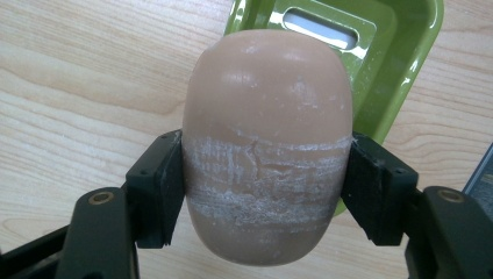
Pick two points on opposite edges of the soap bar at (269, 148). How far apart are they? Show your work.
Actual span ≈ 5.3 cm
Opposite edges: (183, 148), (349, 148)
Span in pixels = 349 - 183 = 166 px
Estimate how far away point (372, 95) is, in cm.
13.6
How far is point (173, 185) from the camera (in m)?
0.077
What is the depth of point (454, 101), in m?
0.158
